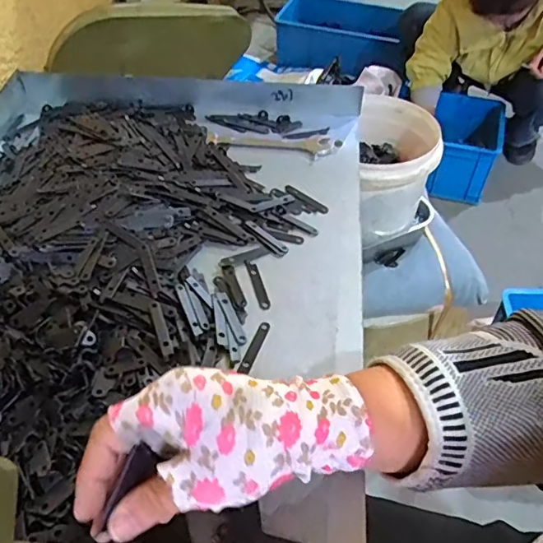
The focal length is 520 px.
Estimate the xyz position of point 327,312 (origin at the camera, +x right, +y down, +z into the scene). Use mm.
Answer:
(45, 33, 420)

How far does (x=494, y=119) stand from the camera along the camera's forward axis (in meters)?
1.77

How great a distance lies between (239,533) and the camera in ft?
1.01

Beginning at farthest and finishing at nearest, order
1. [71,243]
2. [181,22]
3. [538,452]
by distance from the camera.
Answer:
[181,22]
[71,243]
[538,452]

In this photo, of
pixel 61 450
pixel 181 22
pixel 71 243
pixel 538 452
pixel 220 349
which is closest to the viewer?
pixel 538 452

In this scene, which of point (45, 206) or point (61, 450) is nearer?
point (61, 450)

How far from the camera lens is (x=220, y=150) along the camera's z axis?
557mm

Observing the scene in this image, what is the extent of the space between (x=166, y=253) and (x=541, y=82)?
1.49m

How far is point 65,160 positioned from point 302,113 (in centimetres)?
26.2

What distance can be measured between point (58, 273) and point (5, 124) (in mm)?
271

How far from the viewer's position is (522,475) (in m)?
0.31

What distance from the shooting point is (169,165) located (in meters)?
0.52

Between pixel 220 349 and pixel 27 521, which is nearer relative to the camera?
pixel 27 521

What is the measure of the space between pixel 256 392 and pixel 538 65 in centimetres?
152.6

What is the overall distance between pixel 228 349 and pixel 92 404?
102mm

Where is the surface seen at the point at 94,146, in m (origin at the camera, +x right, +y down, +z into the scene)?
(-0.181, -0.127, 0.534)

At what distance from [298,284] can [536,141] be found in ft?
5.60

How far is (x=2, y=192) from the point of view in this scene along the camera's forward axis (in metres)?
0.50

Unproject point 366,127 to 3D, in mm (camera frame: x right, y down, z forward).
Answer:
(154, -233, 850)

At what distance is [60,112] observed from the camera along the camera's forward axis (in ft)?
1.99

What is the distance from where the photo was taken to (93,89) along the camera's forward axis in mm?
638

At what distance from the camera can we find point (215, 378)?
0.900 feet

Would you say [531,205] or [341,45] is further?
[341,45]
